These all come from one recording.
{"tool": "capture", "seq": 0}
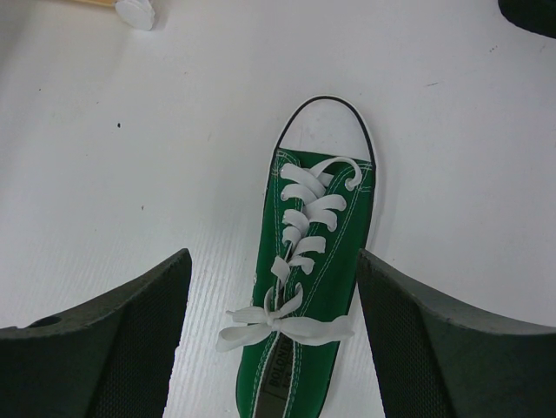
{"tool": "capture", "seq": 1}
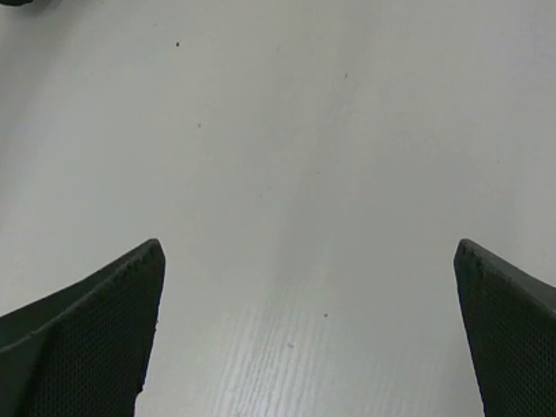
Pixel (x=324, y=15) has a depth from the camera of 41.9cm.
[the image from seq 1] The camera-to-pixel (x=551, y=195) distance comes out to 31.8cm.
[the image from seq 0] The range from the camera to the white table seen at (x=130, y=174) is 31.4cm.
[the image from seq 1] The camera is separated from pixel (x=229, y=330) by 34.9cm.
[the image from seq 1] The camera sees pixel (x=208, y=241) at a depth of 37.7cm.
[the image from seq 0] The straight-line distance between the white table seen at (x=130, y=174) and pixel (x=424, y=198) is 26.0cm.
